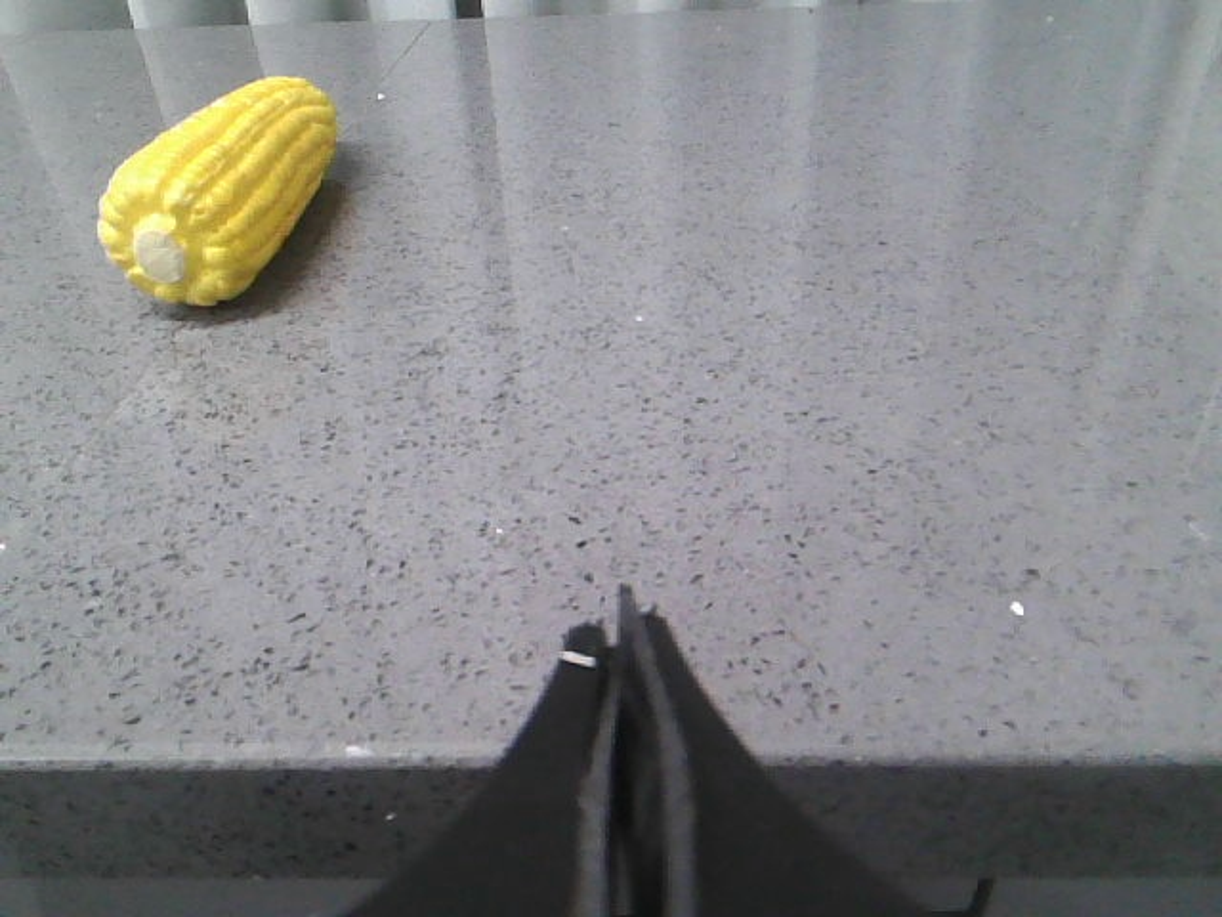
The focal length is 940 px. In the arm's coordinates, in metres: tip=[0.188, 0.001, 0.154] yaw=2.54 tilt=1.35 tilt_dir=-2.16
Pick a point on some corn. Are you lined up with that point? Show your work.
Corn: pixel (197, 211)
Going straight down, the gripper lands at: (650, 915)
Offset right in the image ≈ -0.126 m
Offset up in the image ≈ 0.197 m
Image right, in the arm's axes = (cos(yaw), sin(yaw)) = (cos(2.54), sin(2.54)) = (-0.824, 0.566)
Image up, in the arm's axes = (-sin(yaw), cos(yaw)) = (-0.566, -0.824)
Move = offset right * image right + offset up * image up = -0.126 * (-0.824, 0.566) + 0.197 * (-0.566, -0.824) = (-0.008, -0.234) m
Target = tip + move = (0.188, 0.001) + (-0.008, -0.234) = (0.180, -0.233) m
Length of the move = sqrt((-0.008)^2 + (-0.234)^2) = 0.234 m
Lined up (within 0.02 m)? 0.234 >= 0.02, so no
